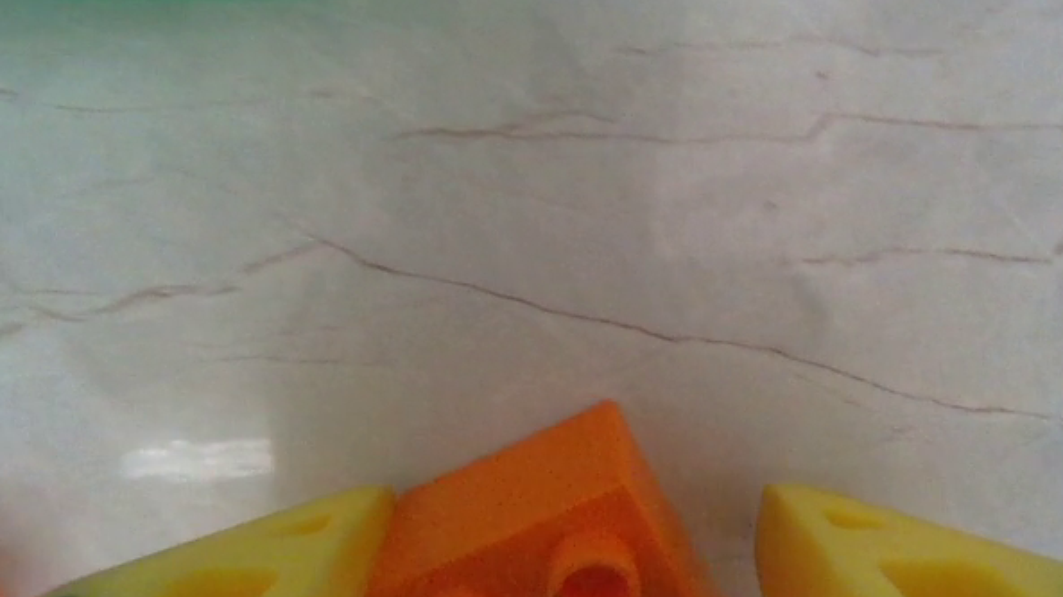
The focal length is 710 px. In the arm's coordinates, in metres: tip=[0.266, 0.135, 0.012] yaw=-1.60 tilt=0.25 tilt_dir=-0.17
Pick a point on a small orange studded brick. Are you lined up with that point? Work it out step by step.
Small orange studded brick: pixel (538, 569)
Going straight down, the gripper lands at: (576, 522)
Gap right in the picture ≈ -0.005 m
Gap up in the picture ≈ 0.005 m (measured in the arm's xy plane; from this camera angle, the point appears below the landing spot)
Picture right, in the arm's axes = (cos(yaw), sin(yaw)) = (cos(-1.60), sin(-1.60)) = (-0.029, -1.000)
Picture up, in the arm's axes = (-sin(yaw), cos(yaw)) = (1.000, -0.029)
Move = gap right × picture right + gap up × picture up = -0.005 × (-0.029, -1.000) + 0.005 × (1.000, -0.029) = (0.005, 0.005) m
Goal = tip + move = (0.266, 0.135) + (0.005, 0.005) = (0.271, 0.140) m
Distance to move = √(0.005² + 0.005²) = 0.007 m
Lined up (within 0.02 m)? 0.007 < 0.02, so yes
